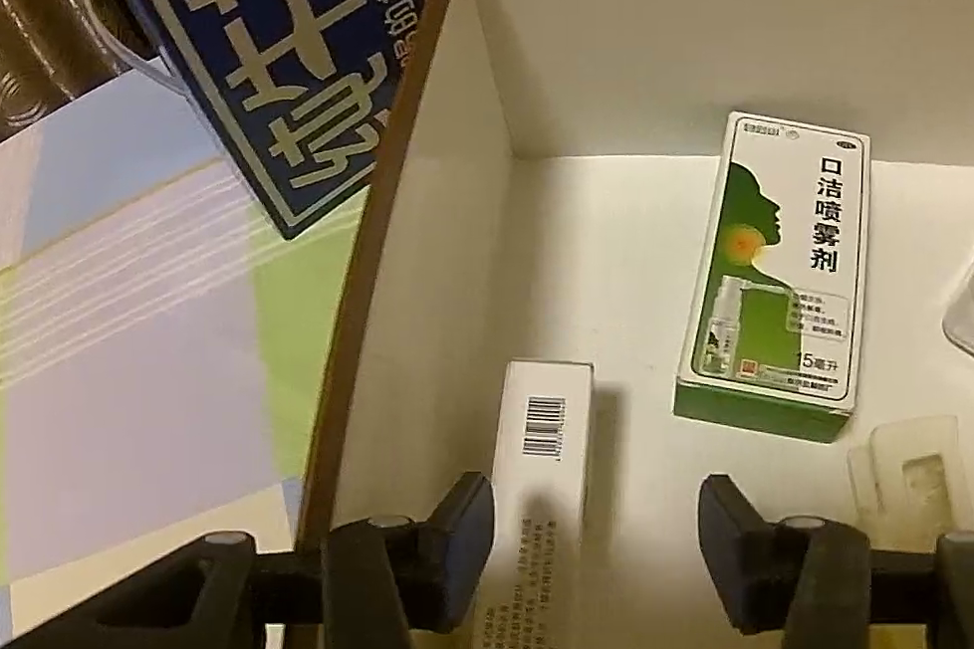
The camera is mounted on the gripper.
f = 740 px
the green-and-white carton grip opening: 2.2 inches
